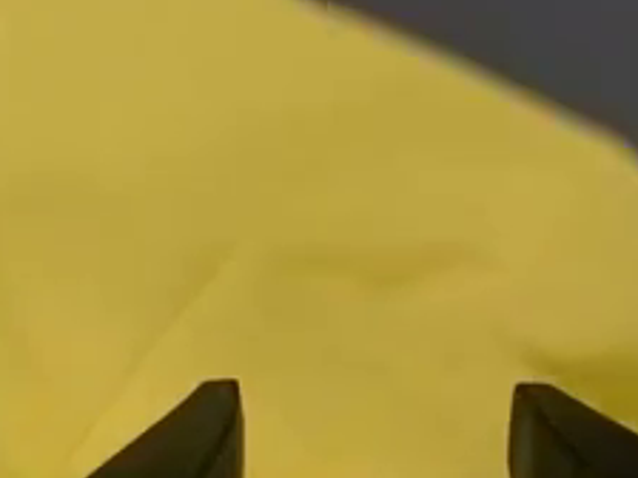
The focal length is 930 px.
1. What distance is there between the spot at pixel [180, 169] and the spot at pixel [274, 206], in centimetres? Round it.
I'd say 2cm.
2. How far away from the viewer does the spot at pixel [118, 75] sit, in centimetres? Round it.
17cm from the camera.
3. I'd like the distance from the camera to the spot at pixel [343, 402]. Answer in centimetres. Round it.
19cm, roughly.
